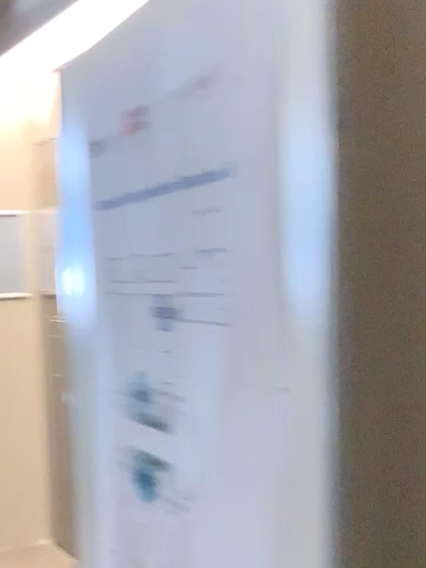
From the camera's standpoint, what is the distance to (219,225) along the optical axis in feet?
4.59

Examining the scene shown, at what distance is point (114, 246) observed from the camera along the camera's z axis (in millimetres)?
1870

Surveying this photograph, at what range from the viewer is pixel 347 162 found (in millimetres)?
1430

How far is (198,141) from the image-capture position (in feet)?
4.80

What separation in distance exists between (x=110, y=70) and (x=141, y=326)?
501mm

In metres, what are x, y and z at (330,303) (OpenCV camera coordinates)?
(0.14, 0.02, 1.12)

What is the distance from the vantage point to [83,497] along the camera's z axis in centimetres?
220

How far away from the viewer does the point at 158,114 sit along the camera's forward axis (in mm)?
1620

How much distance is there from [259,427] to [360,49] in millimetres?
589

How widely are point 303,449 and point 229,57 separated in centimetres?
56

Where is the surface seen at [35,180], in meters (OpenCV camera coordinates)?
(-0.92, -0.53, 4.89)

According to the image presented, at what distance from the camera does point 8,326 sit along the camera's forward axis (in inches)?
193

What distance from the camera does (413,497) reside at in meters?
1.46

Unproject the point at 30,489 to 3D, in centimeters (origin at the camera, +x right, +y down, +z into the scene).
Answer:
(-97, 109, 489)

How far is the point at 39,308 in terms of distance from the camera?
4.93m
